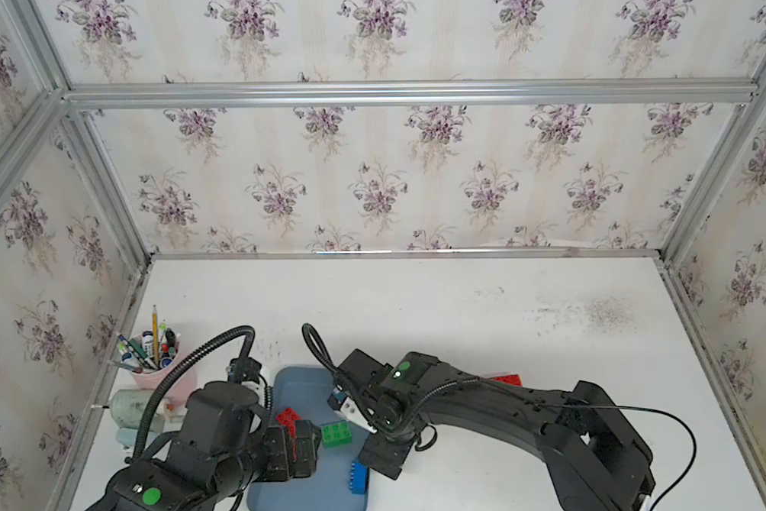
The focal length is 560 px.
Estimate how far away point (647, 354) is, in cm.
109.9
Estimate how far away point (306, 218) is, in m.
1.21
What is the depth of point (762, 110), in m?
0.98
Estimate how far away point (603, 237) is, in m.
1.28
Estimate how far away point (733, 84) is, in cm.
97.7
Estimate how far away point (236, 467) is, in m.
0.59
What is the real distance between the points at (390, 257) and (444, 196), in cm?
18.7
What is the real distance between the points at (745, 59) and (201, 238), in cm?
110.3
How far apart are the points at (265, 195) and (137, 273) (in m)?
0.36
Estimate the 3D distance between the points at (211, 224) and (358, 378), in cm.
65.1
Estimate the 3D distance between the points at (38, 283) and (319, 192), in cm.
53.5
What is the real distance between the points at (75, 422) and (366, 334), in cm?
55.8
